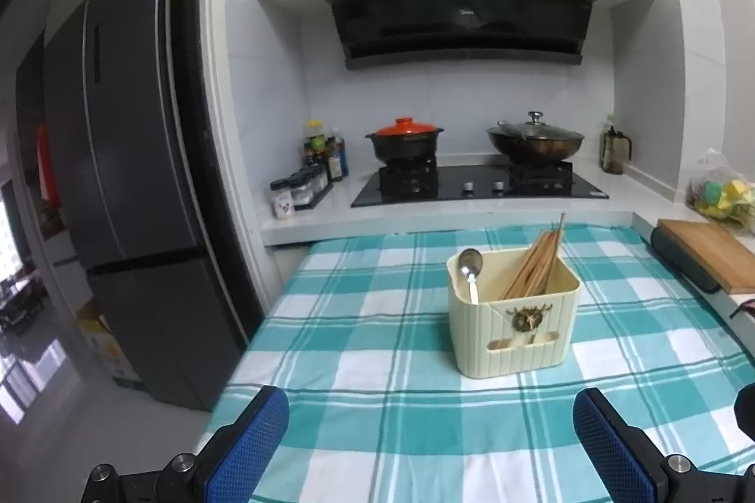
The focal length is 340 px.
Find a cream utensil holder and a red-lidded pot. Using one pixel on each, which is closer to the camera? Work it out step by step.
Cream utensil holder: pixel (497, 336), depth ≈ 40.2 cm
Red-lidded pot: pixel (408, 139), depth ≈ 93.4 cm
Compare the depths: 40.2 < 93.4
Closer: cream utensil holder
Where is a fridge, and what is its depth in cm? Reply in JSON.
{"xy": [147, 219], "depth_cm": 76.2}
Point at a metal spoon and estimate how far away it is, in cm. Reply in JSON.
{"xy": [470, 262], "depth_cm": 47.3}
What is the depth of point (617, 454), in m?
0.075
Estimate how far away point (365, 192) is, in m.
1.013
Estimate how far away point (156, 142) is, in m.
0.638
